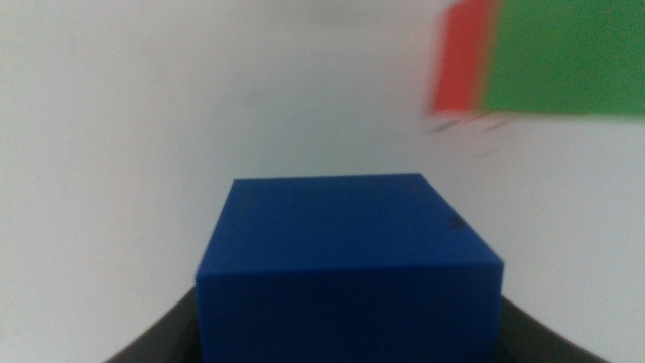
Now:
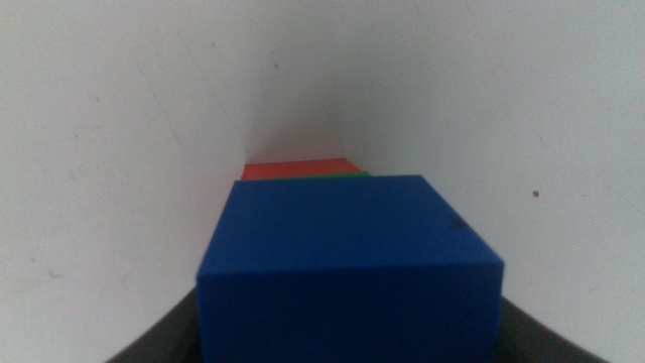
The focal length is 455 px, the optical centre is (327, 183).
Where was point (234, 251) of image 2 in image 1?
on the gripper
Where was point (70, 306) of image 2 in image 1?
[248, 132]
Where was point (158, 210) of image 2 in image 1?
[341, 49]
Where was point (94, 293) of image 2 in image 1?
[271, 123]
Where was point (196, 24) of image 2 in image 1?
out of view
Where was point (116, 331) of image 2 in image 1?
[285, 162]
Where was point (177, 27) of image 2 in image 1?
out of view
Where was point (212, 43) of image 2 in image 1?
out of view
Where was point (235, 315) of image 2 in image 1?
on the gripper
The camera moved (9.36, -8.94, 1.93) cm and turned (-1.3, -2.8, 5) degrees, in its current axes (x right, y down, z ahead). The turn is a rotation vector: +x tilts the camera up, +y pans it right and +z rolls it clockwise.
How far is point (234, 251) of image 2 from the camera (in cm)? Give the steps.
Same point in image 1: it moves with the camera, so can't triangulate
Depth ≈ 9.4 cm
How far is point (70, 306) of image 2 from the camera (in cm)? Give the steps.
Same point in image 1: (248, 132)
Lens distortion: small
Without the rotation = (248, 132) rotated by (1.3, 2.8, -5) degrees = (266, 128)
Parallax in x = 266 - 70 = 196 px
Pixels from centre = 266 - 327 = -61 px
Depth = (focal length × move right - pixels from centre × move ahead) / parallax = (455 × 9.36 - (-61) × 1.93) / 196 = (4258.8 - (-117.73)) / 196 = 4376.53 / 196 = 22.3 cm
